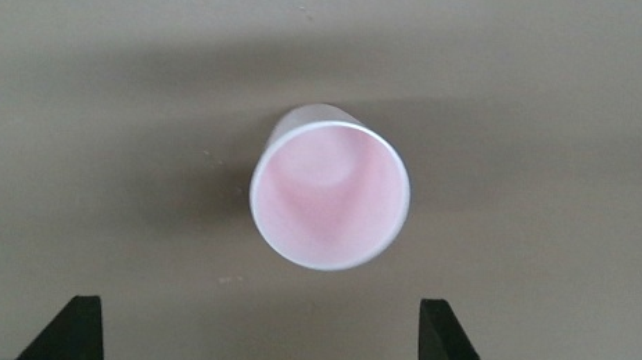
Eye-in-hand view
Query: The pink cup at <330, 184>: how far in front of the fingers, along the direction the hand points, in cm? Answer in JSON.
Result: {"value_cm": 18.1}
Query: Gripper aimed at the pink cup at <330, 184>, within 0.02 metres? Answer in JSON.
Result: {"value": false}
